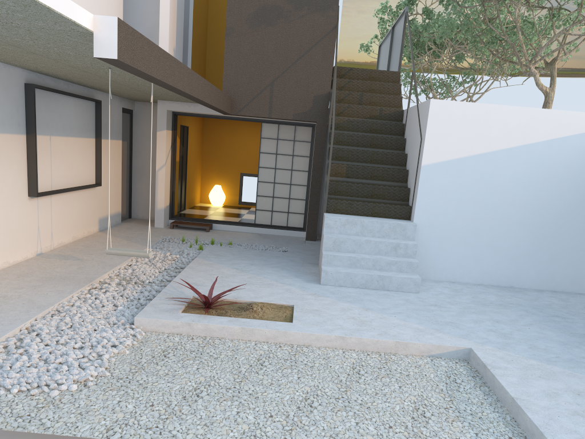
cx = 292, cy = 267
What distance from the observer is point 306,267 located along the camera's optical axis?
6.69 metres

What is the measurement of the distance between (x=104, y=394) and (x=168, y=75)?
112 inches

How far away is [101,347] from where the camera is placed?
3844 mm

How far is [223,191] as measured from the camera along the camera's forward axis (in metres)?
11.8

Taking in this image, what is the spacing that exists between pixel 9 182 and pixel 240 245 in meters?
3.53

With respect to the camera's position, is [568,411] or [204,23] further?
[204,23]

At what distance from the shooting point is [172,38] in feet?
28.0

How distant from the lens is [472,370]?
161 inches

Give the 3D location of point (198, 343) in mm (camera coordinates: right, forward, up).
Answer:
(-773, 4148, -630)

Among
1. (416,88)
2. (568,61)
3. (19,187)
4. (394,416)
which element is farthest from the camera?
(568,61)

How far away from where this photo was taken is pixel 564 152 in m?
6.22

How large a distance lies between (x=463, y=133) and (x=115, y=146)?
5665 millimetres

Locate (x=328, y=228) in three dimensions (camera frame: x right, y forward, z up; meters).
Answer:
(0.45, 6.34, 0.49)

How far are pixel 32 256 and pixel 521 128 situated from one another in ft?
20.4

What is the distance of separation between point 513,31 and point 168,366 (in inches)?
339

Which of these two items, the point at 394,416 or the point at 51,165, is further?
the point at 51,165

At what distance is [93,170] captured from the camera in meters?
7.74

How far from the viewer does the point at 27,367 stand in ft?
11.3

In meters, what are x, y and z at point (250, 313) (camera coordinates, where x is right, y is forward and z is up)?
(-0.39, 4.66, -0.43)

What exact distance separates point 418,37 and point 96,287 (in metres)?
12.4

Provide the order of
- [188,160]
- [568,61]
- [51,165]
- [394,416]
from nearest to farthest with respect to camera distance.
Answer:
[394,416] < [51,165] < [188,160] < [568,61]

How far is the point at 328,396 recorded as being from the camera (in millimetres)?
3446

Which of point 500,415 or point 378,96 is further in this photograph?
point 378,96
